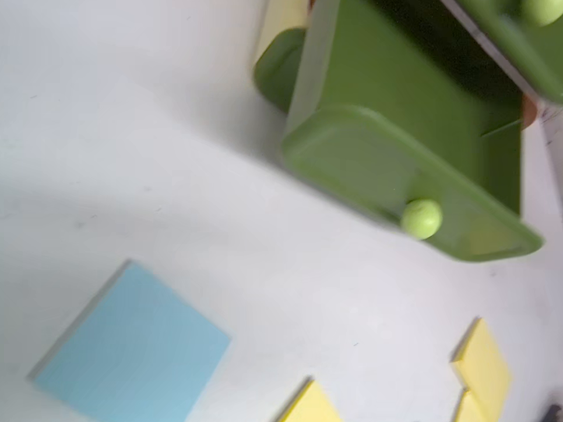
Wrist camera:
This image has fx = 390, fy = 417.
Operator: Jaw opening for the light blue sticky note at (132, 368)?
Robot: 7.6cm
